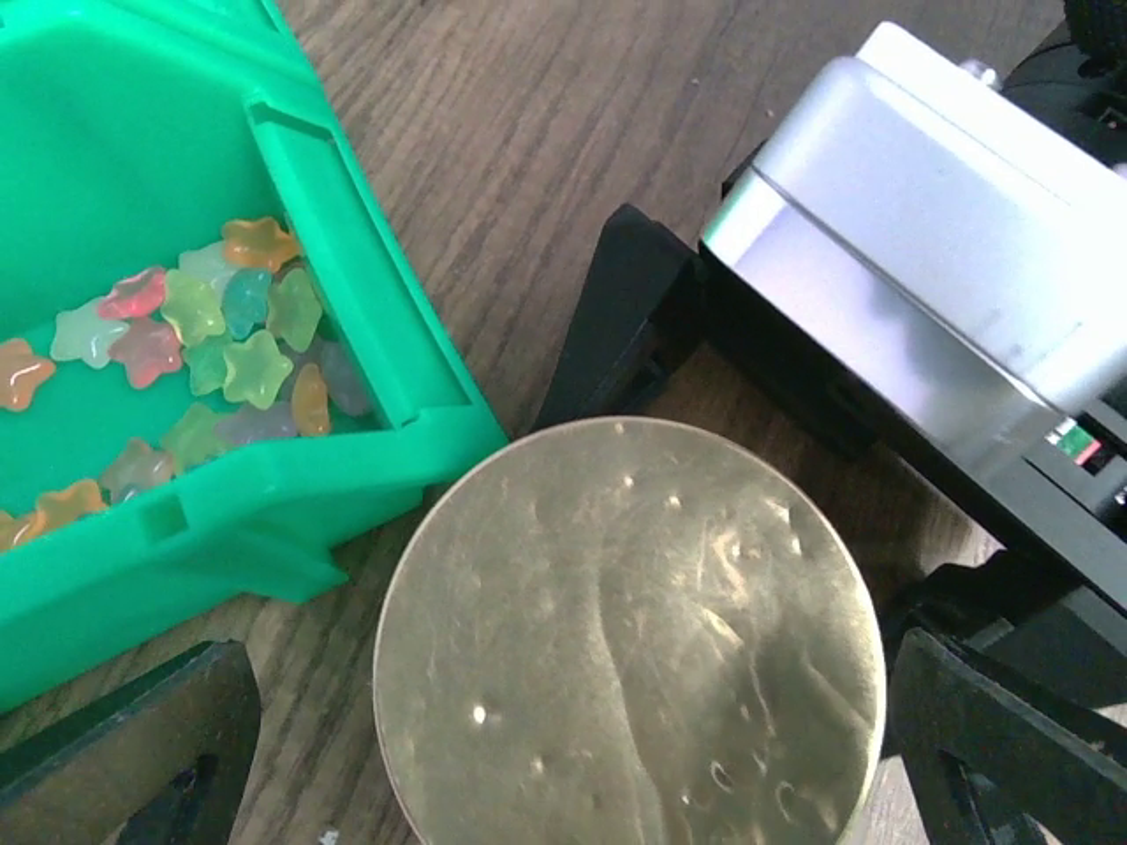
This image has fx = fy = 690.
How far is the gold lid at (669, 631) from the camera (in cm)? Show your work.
Physical size ≈ 8.1 cm
Opposite edges: (379, 631), (877, 631)
Size in the image = 877 − 379 = 498 px
Distance from the camera = focal length × physical size ÷ size in the image = 690 × 8.1 ÷ 498 = 11.2 cm
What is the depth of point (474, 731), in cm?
10.8
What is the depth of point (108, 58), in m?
0.139
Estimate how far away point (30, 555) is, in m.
0.105
